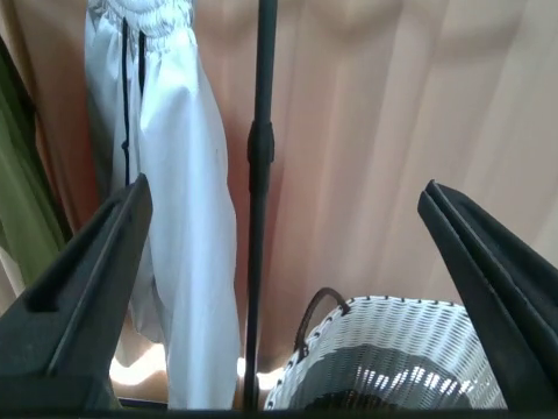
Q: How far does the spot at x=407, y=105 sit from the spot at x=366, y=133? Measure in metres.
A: 0.071 m.
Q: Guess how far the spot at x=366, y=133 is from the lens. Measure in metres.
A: 0.596 m.
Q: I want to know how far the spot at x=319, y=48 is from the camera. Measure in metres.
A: 0.512 m.
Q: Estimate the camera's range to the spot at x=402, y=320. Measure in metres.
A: 0.723 m.
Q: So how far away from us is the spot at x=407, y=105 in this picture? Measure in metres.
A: 0.574 m.
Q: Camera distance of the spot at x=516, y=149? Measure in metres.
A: 0.635 m.
